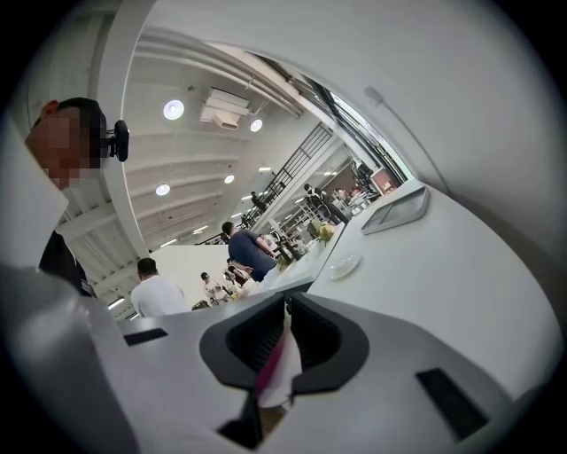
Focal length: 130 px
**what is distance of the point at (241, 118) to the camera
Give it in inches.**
approximately 153.0 inches

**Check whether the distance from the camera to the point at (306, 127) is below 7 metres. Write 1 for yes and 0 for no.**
1

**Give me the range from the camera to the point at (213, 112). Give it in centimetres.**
approximately 292.0 centimetres

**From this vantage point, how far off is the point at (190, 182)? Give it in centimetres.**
approximately 434.0 centimetres

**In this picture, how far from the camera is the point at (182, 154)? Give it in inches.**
approximately 135.7 inches

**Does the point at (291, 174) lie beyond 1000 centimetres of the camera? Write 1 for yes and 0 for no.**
0

